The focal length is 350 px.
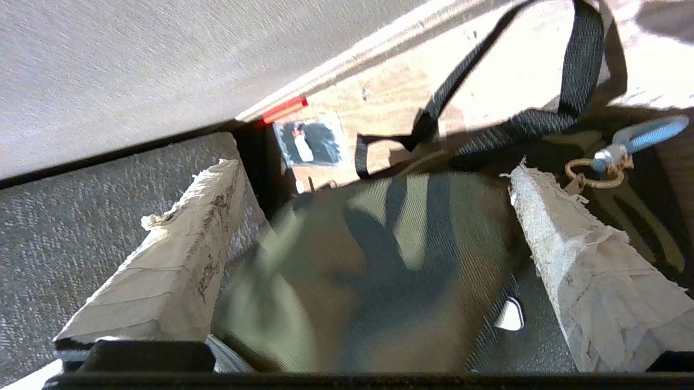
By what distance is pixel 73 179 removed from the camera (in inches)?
21.98

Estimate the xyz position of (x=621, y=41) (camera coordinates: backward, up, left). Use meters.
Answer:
(-0.258, 0.116, -0.203)

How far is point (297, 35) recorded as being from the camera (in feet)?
0.895

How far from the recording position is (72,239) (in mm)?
556

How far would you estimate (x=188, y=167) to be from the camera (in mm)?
646

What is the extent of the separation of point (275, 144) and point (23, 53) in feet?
1.968

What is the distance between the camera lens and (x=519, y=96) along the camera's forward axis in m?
0.335

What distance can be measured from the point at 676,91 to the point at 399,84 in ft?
0.876

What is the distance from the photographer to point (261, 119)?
0.748 meters

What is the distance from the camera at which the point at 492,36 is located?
330 millimetres

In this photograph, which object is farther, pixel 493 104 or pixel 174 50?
pixel 493 104

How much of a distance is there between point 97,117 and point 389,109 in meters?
0.331

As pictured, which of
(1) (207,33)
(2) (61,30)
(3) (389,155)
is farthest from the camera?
(3) (389,155)

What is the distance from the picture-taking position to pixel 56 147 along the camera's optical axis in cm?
41.3

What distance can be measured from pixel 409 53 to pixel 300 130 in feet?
1.000

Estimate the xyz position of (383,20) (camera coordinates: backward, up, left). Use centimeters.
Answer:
(-30.8, 15.5, -3.0)

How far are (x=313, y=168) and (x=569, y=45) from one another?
49.2 cm

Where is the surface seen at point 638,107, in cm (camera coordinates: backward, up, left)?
(-26.7, 6.9, -22.4)

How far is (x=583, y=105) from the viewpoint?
267mm

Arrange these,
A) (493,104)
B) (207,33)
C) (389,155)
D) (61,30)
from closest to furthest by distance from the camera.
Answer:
1. (61,30)
2. (207,33)
3. (493,104)
4. (389,155)

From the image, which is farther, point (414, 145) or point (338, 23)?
point (414, 145)

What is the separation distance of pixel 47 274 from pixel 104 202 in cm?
13.4

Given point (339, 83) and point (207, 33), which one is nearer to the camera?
point (207, 33)
